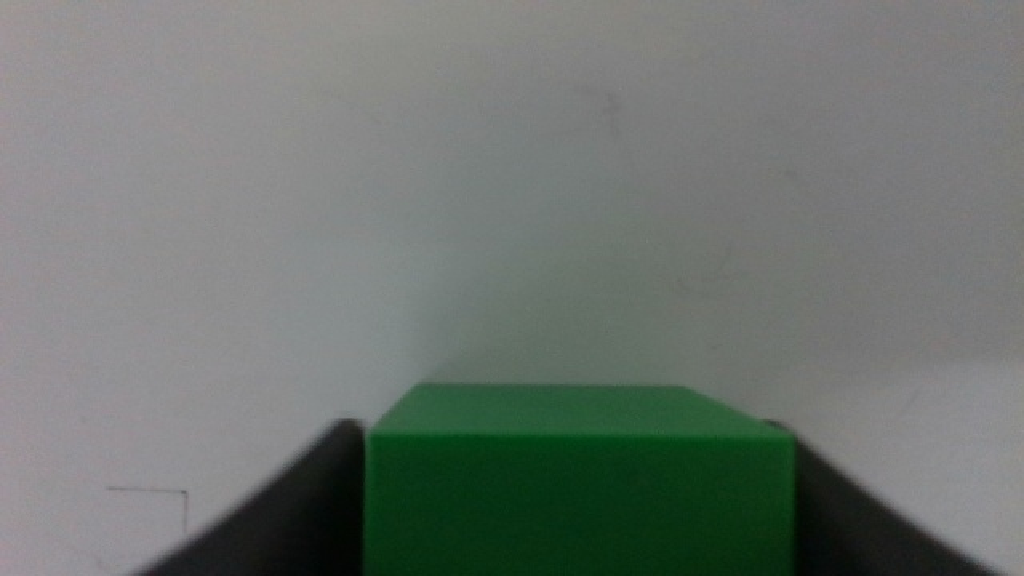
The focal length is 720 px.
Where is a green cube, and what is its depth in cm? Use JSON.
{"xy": [535, 480], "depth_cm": 9.0}
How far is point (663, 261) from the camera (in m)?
0.137
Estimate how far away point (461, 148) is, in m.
0.136
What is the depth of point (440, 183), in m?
0.136
